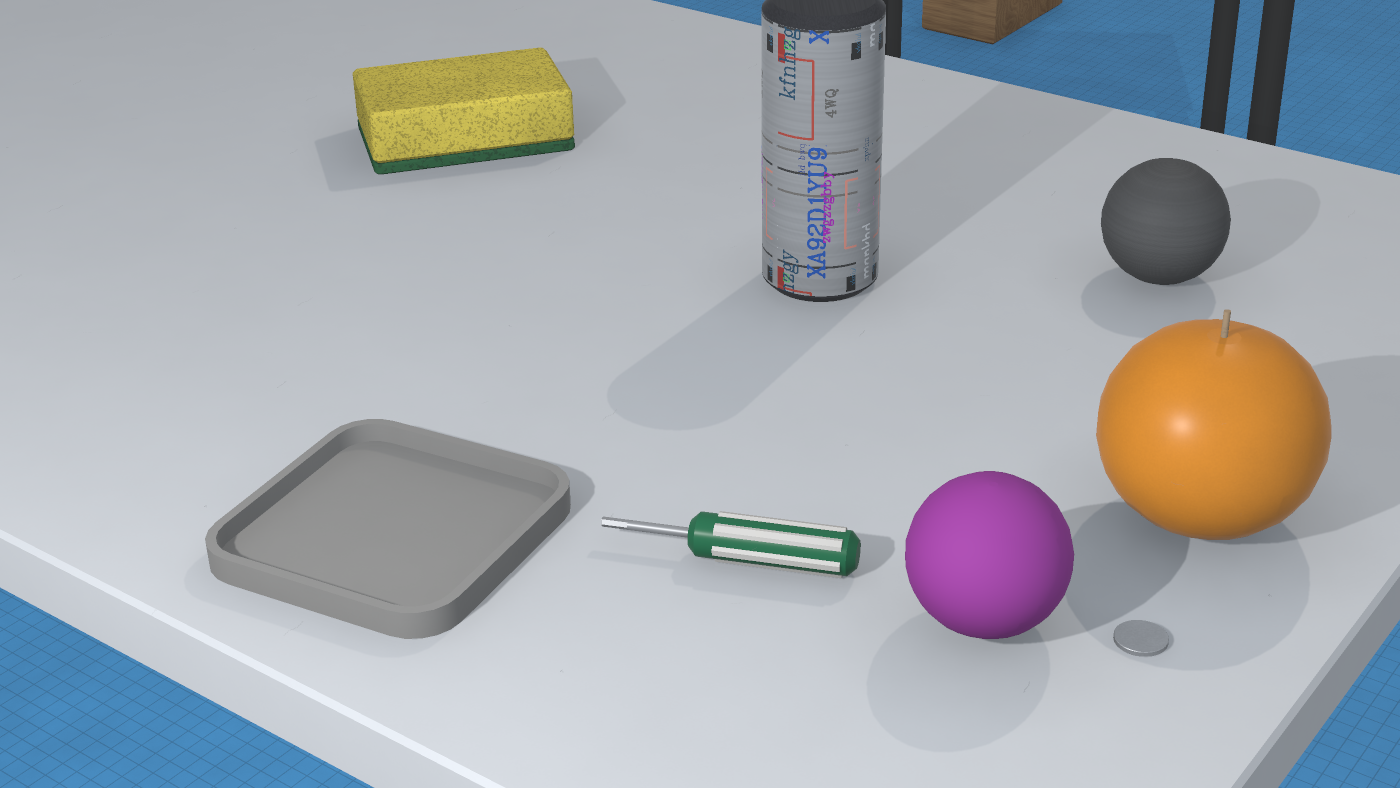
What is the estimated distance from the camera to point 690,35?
1.211 m

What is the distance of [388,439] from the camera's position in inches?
31.81

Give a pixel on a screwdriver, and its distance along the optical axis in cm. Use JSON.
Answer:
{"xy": [762, 542], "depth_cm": 72.5}

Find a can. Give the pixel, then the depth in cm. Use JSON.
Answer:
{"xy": [822, 145], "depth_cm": 87.0}

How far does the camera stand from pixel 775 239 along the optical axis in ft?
2.965

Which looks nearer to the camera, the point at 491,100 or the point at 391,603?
the point at 391,603

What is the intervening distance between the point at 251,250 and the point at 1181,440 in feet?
1.545

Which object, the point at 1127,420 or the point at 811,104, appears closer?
the point at 1127,420

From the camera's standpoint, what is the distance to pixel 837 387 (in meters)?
0.846

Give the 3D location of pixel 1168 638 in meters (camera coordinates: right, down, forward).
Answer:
(0.159, 0.083, 0.691)

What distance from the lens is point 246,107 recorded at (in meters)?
1.125

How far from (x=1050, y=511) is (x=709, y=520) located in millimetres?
127

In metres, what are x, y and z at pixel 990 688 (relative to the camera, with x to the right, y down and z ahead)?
(0.096, 0.097, 0.673)

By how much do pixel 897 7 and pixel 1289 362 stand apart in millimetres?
1689

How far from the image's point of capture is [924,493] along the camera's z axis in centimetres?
77.5

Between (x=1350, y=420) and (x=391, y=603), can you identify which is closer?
(x=391, y=603)

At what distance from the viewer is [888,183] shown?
3.354 feet

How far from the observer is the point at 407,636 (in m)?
0.701

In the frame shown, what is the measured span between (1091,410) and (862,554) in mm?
141
